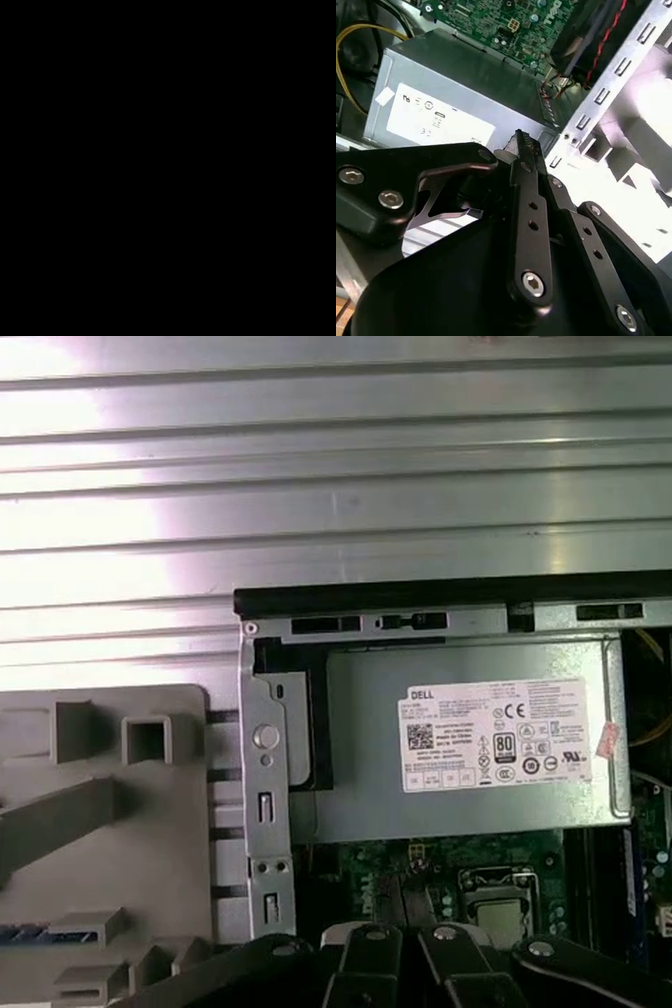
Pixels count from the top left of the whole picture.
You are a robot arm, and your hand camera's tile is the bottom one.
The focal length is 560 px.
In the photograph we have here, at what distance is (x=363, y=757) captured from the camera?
0.223 meters

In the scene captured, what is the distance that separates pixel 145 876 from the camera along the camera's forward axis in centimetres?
37.3

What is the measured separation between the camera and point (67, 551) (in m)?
0.391

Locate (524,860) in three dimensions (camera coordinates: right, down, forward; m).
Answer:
(0.125, 0.124, 0.358)

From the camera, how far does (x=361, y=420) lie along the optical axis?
1.275 feet

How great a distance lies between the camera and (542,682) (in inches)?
8.73

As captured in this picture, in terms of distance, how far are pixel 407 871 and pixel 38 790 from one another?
251mm

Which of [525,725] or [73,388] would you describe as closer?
[525,725]

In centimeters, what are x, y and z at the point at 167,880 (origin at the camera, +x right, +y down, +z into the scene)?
(-11.2, 14.0, 37.3)

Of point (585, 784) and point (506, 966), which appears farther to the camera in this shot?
point (585, 784)

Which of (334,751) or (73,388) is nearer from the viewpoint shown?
(334,751)

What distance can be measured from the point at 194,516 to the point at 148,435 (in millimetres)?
65

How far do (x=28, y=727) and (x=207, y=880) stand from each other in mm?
158

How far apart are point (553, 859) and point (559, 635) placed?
0.663ft

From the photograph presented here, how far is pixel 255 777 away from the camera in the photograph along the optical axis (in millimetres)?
211

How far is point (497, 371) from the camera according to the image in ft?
1.270

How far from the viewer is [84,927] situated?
34.9cm
